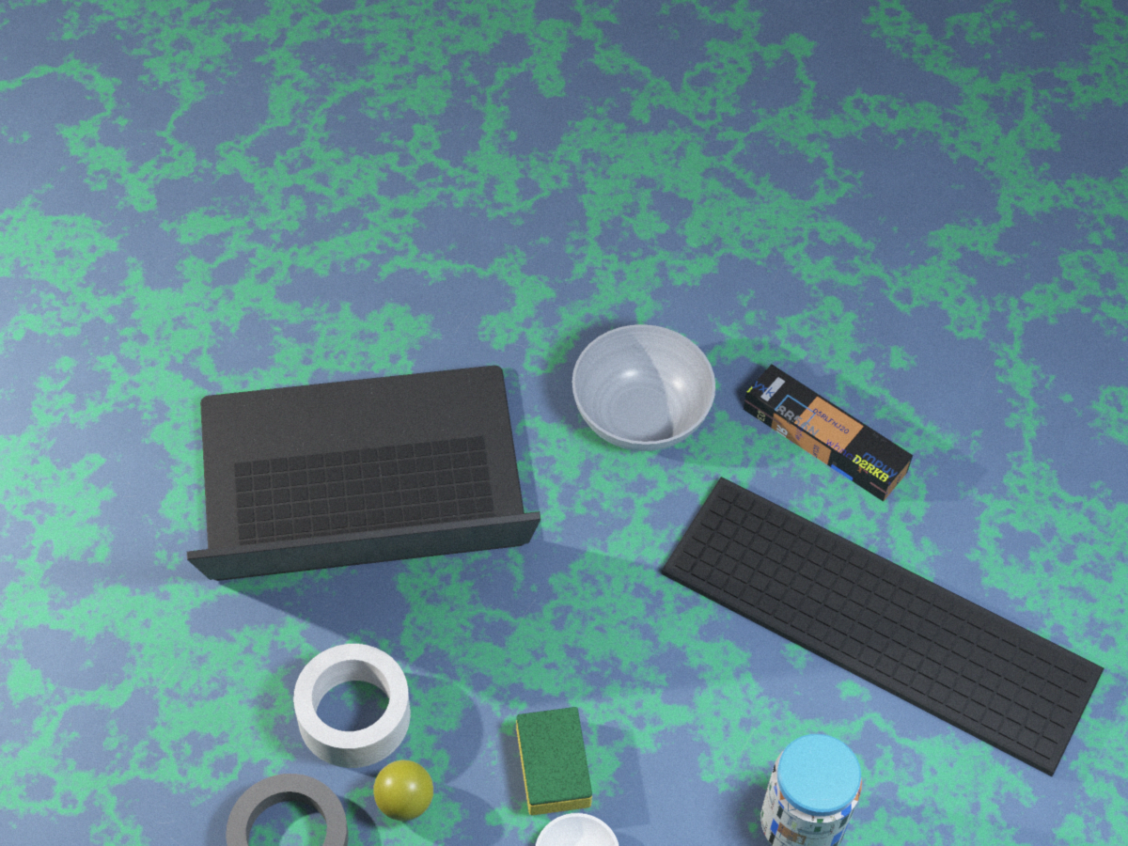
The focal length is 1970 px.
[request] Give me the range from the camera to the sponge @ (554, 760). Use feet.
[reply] 6.2 ft
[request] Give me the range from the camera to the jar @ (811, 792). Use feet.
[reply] 5.8 ft
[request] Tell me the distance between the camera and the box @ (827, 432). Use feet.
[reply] 6.8 ft
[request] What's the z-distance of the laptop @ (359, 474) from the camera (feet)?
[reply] 6.8 ft
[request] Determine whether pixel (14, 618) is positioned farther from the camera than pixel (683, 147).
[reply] No
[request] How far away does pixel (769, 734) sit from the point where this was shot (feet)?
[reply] 6.3 ft
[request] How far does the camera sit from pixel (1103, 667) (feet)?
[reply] 6.4 ft
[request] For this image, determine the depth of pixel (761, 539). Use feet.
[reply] 6.7 ft
